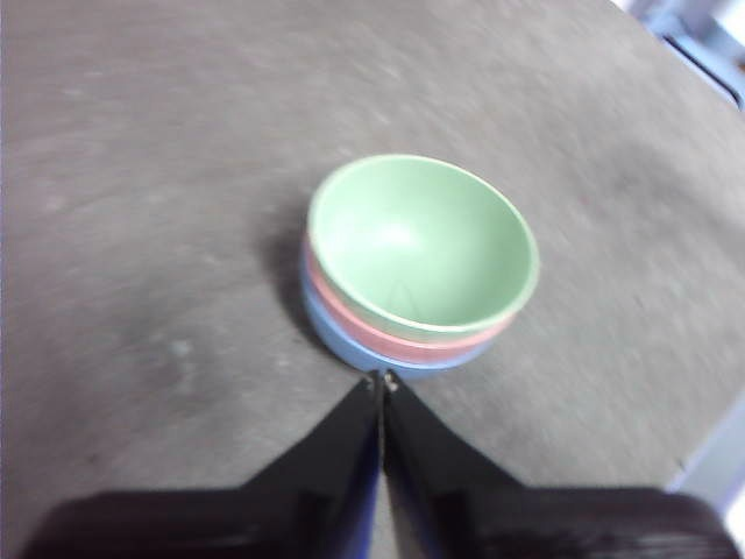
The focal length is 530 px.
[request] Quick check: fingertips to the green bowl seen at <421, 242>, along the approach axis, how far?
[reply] Approximately 0.311 metres.
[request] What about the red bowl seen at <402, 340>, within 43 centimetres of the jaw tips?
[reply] Yes
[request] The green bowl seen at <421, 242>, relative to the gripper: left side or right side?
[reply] Hmm, right.
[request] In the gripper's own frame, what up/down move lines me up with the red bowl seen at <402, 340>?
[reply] The TCP, moving up or down in the gripper's own frame to center on the red bowl seen at <402, 340>, needs to go 0.071 metres down.
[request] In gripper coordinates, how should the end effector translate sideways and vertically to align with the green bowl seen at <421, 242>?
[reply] Move the gripper 0.034 metres right and 0.054 metres down.
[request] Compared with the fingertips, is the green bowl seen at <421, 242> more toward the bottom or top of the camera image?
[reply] The green bowl seen at <421, 242> is nearer the top of the camera image than the fingertips.
